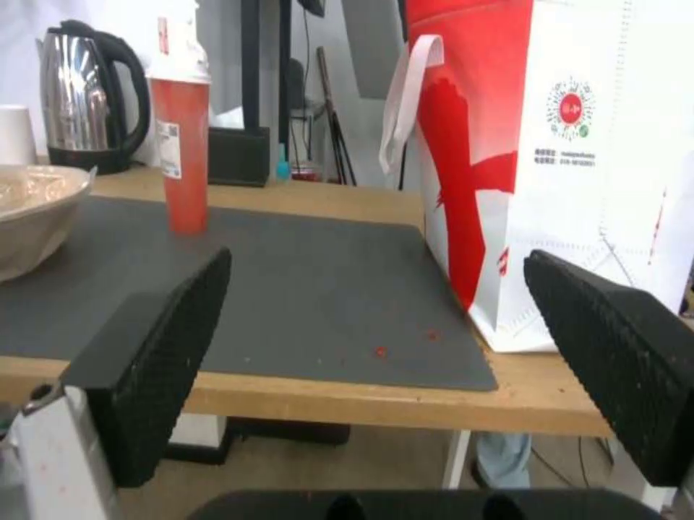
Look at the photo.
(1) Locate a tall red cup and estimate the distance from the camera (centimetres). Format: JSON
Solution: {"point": [179, 144], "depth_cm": 51.1}
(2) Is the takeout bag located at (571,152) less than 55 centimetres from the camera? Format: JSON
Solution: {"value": true}
